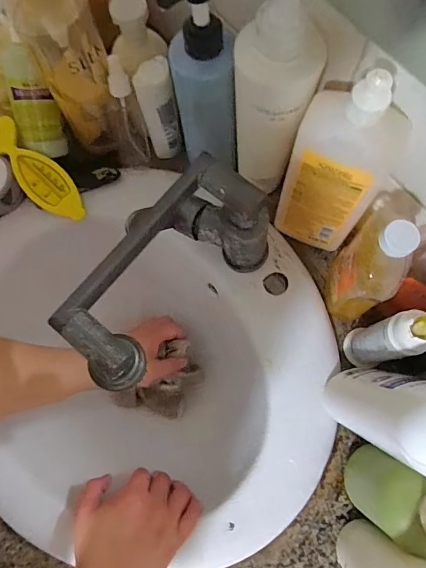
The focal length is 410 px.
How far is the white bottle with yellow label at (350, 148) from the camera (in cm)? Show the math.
Edges: (386, 69), (300, 242)
Actual span ≈ 18.4 cm
Span in the image = √((386 − 300)² + (242 − 69)²) = 193 px
Distance = focal length × actual span / span in the image = 410 × 18.4 / 193 = 39.1 cm
